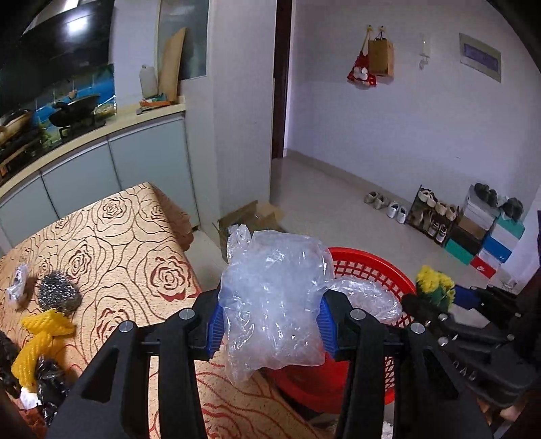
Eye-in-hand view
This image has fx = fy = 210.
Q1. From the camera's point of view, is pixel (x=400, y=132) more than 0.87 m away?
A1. Yes

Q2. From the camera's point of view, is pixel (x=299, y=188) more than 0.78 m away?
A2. Yes

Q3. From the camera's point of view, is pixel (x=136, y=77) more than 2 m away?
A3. No

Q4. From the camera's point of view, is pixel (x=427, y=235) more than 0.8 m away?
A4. Yes

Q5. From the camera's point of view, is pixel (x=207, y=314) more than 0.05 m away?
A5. Yes

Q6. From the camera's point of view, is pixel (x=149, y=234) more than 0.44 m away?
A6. No

